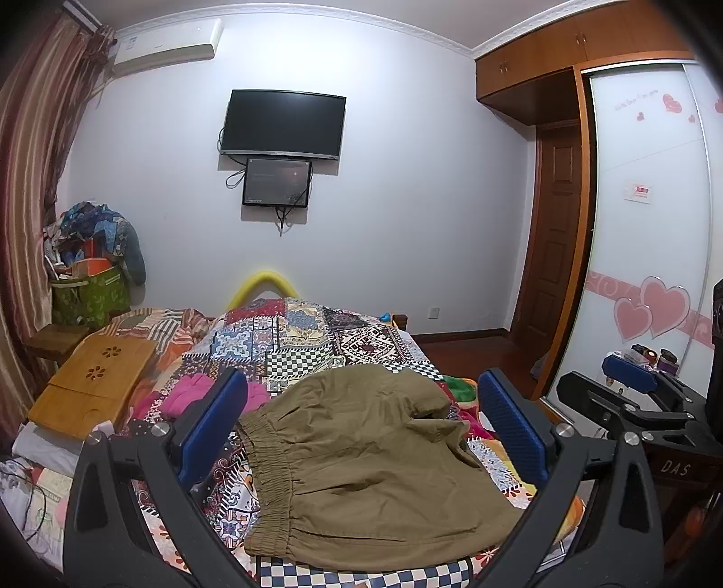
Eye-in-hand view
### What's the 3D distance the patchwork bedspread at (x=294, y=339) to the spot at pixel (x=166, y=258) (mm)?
1251 mm

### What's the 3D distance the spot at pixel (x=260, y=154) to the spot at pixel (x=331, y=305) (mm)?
1082 mm

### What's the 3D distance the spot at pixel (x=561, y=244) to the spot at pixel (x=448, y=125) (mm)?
1279 mm

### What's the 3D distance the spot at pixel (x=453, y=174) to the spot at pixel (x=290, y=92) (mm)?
1280 mm

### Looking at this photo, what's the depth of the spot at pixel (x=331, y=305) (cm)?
188.1 cm

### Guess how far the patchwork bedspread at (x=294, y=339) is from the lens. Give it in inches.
33.1 in

